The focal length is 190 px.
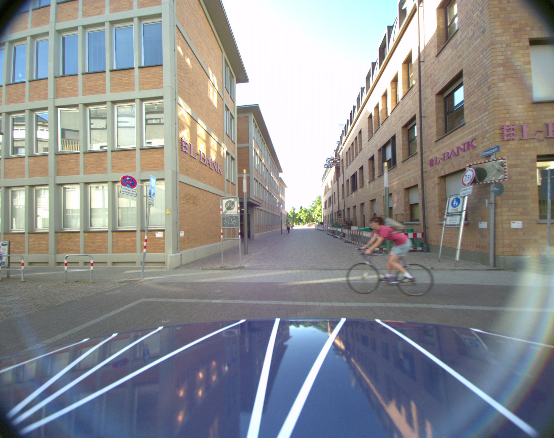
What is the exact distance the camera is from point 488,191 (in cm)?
640

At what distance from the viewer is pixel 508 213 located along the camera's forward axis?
6095 mm

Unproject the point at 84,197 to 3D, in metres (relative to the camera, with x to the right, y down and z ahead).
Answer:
(-7.89, -0.94, 7.91)

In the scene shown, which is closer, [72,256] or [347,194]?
[72,256]

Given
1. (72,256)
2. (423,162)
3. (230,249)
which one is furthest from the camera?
(230,249)

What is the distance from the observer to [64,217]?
8084 millimetres

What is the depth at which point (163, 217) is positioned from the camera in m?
7.31

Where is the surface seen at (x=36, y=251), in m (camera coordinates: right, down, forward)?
(-10.05, 1.24, 8.08)

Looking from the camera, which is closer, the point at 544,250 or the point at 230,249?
the point at 544,250

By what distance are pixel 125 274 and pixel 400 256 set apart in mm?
8710

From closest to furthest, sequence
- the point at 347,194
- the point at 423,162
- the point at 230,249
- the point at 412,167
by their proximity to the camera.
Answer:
1. the point at 423,162
2. the point at 412,167
3. the point at 230,249
4. the point at 347,194

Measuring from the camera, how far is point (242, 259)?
31.2ft

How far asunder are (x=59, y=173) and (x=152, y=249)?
5130mm

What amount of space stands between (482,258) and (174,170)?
37.9 ft

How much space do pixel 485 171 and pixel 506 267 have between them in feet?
10.00

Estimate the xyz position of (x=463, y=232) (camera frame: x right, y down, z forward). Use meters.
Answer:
(6.10, 0.36, 6.41)

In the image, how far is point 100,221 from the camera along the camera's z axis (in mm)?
7877

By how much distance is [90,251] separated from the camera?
7.78m

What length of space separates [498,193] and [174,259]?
1093 cm

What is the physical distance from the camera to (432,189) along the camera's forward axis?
9.20 meters

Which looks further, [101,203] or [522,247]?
[101,203]

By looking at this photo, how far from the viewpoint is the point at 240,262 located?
877cm

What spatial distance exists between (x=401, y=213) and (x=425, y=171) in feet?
10.5
